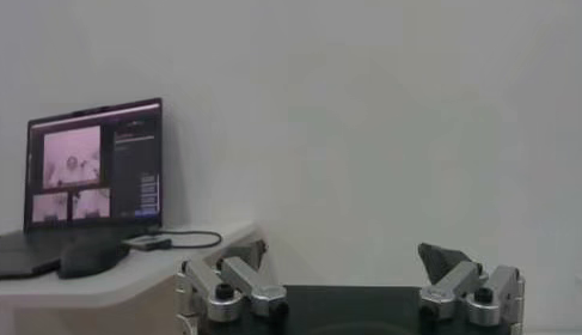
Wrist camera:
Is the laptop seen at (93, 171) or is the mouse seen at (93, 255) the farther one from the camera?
The laptop lies farther out.

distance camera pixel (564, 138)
56 centimeters or so.

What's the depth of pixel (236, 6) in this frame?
The depth is 75 centimeters.

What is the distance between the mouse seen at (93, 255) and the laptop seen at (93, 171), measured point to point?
Around 35 centimeters, point to point.

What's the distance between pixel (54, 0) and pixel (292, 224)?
Around 72 centimeters, point to point.

